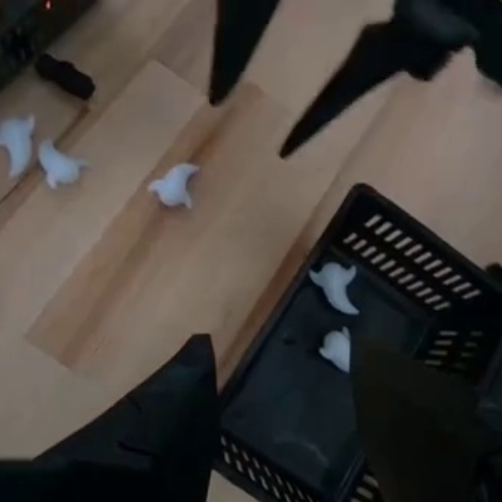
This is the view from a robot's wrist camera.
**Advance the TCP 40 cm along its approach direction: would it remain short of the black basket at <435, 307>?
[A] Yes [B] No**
B

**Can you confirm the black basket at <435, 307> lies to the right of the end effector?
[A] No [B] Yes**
B

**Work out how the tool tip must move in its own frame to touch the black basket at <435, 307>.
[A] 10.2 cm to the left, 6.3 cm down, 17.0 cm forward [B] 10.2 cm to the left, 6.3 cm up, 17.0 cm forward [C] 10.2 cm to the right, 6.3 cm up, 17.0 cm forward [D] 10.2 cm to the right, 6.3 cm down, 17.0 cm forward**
D

